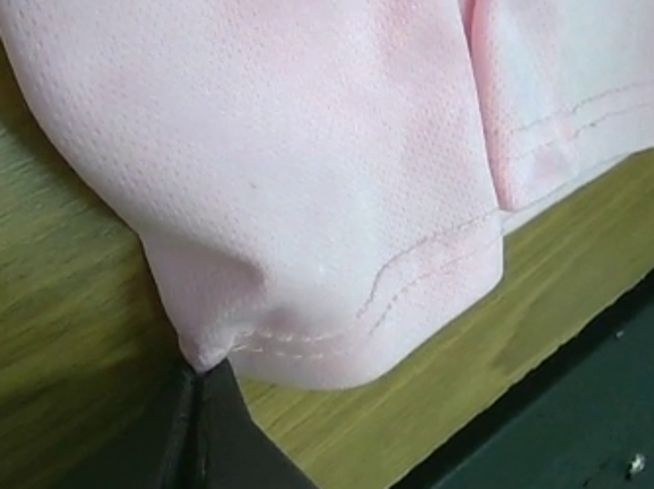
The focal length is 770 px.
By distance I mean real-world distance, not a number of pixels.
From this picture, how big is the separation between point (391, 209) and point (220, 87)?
4.8 cm

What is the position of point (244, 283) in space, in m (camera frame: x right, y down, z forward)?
(-0.014, 0.007, 0.133)

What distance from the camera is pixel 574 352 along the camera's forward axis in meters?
0.278

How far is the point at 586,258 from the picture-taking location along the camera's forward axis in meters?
0.254

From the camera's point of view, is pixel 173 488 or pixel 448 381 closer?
pixel 173 488

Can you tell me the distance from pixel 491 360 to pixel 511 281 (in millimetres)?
25

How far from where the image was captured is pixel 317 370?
153 millimetres

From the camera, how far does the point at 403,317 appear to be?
0.527ft

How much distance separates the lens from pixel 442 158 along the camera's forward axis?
16.3 centimetres

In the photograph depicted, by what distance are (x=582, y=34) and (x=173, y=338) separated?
0.125 m

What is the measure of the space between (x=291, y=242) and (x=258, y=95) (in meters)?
0.026

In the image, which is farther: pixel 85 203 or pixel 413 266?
pixel 413 266

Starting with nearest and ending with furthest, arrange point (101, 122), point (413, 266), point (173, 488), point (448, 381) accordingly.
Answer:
point (173, 488)
point (101, 122)
point (413, 266)
point (448, 381)

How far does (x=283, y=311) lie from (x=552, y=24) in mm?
92

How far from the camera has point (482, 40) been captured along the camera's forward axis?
0.165 meters

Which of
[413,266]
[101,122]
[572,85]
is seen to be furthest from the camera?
[572,85]

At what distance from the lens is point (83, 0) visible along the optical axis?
0.105 meters

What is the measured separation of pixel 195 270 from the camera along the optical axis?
0.431 ft

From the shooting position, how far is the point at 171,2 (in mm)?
116

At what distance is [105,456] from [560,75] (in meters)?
0.145

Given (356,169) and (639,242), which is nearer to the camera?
(356,169)

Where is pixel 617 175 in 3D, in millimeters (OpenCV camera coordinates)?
(88, -21, 249)

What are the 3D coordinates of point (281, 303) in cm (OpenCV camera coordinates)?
(-0.8, 1.1, 13.7)
